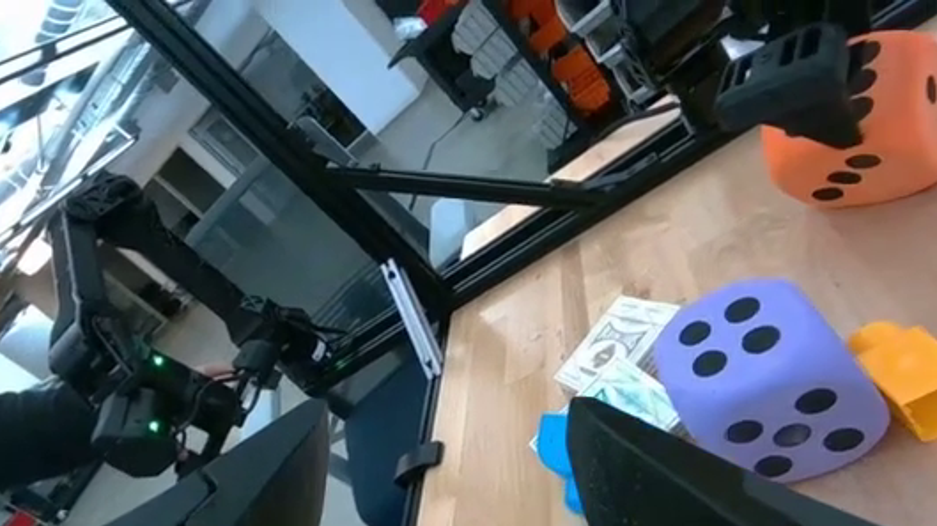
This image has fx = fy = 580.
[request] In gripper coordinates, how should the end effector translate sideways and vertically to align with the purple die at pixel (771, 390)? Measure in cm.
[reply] Go 16.6 cm right and 6.7 cm down.
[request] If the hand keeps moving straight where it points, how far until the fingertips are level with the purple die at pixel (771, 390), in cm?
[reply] That'd be 14.1 cm.
